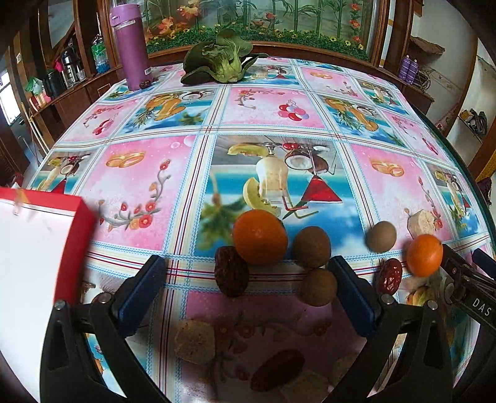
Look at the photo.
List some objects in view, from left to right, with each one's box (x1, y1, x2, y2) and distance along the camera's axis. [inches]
dried red date: [139, 79, 152, 90], 11.9 in
green leafy vegetable: [181, 29, 267, 85], 9.6 in
dried red date: [215, 246, 249, 297], 3.8 in
orange fruit: [232, 209, 288, 265], 3.7 in
dried red date: [376, 258, 402, 295], 3.5 in

